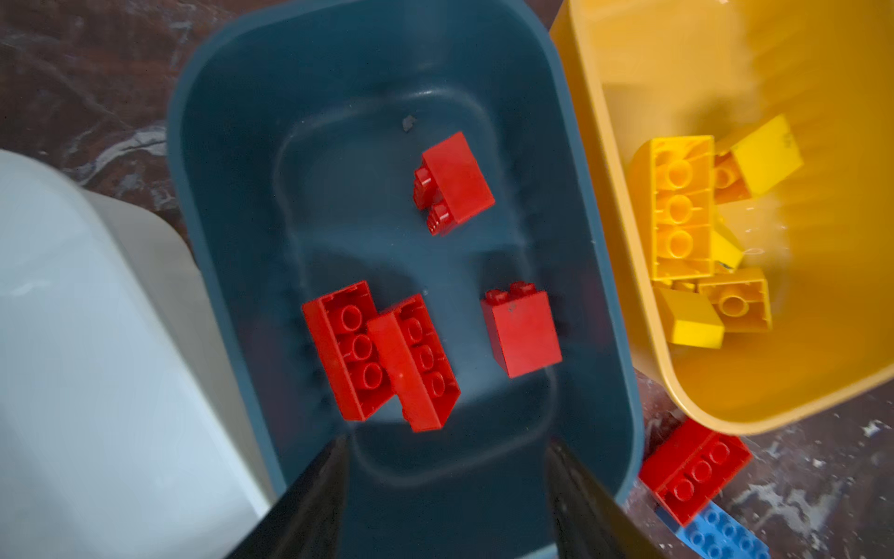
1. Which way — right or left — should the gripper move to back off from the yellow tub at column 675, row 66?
left
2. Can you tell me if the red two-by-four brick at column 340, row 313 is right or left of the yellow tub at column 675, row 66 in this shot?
left
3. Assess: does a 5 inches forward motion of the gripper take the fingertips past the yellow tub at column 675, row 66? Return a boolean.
false
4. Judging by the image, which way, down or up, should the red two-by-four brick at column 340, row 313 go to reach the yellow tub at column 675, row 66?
up
